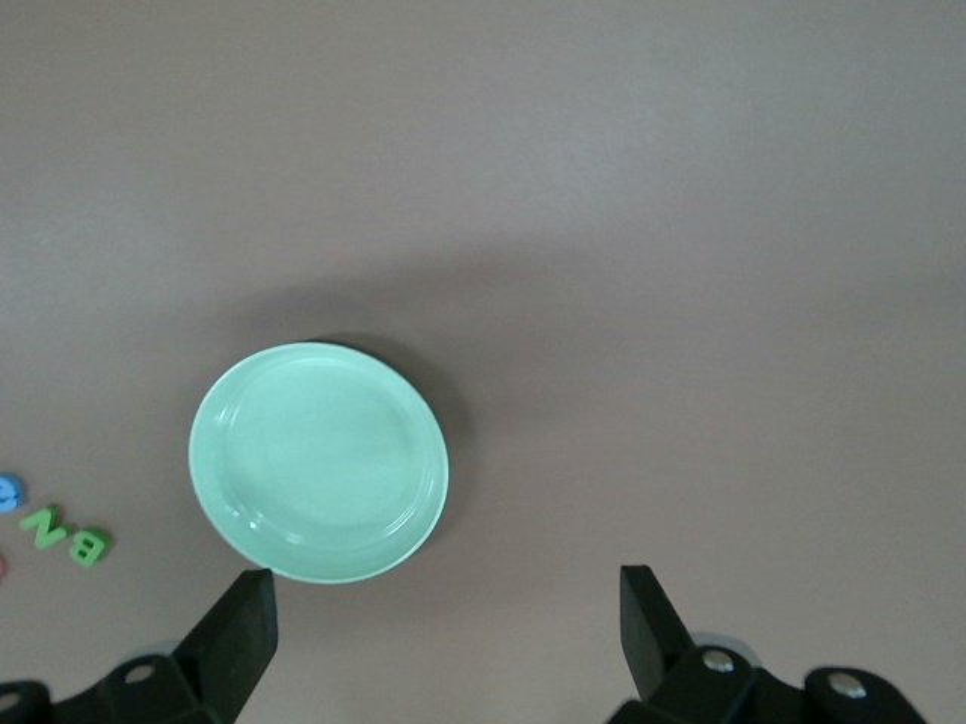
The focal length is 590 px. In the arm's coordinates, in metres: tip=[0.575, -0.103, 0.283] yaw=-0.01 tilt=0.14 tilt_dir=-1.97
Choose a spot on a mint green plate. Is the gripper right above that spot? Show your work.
Mint green plate: at (320, 468)
Where the gripper would land: (488, 351)
Offset right in the image ≈ -0.133 m
Offset up in the image ≈ -0.092 m
Image right, in the arm's axes = (cos(yaw), sin(yaw)) = (cos(-0.01), sin(-0.01)) = (1.000, -0.010)
Image up, in the arm's axes = (-sin(yaw), cos(yaw)) = (0.010, 1.000)
Move = offset right · image right + offset up · image up = -0.133 · (1.000, -0.010) + (-0.092) · (0.010, 1.000) = (-0.134, -0.091) m
Target = tip + move = (0.575, -0.103) + (-0.134, -0.091) = (0.441, -0.194) m
Distance to move = √((-0.134)² + (-0.091)²) = 0.162 m
Lined up (within 0.02 m)? 0.162 ≥ 0.02, so no
